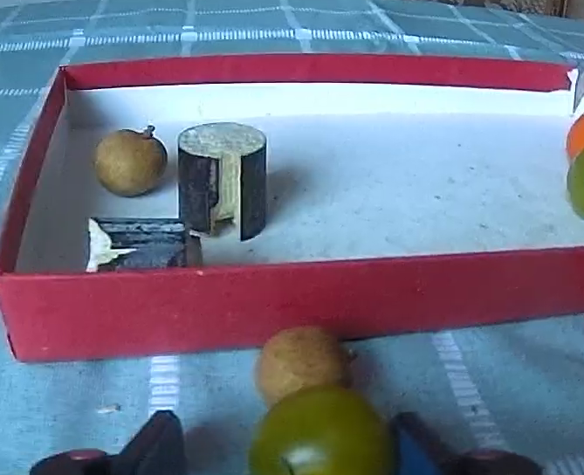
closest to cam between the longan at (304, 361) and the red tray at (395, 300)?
Should be the longan.

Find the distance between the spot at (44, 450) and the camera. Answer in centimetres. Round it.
The depth is 16 cm.

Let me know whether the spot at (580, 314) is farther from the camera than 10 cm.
yes

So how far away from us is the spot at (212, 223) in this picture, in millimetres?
The spot at (212, 223) sits about 246 mm away.

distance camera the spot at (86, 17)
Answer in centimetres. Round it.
56 cm from the camera.

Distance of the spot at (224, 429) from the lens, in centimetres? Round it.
The camera is 17 cm from the spot at (224, 429).

